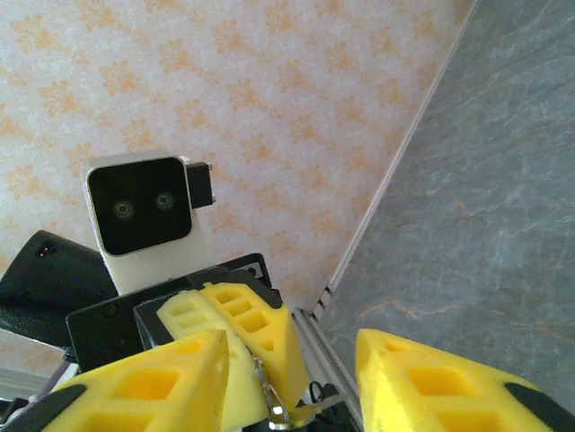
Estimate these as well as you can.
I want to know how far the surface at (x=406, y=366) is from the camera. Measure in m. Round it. Roughly 0.07 m from the viewpoint.
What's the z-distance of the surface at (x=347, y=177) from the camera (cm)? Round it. Somewhere near 69 cm.
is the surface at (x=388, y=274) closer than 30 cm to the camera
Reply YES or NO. NO
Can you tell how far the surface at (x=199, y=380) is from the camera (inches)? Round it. The depth is 3 in.
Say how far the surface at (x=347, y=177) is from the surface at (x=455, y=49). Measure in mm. 287 mm or so.
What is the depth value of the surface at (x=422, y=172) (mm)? Estimated at 540 mm.
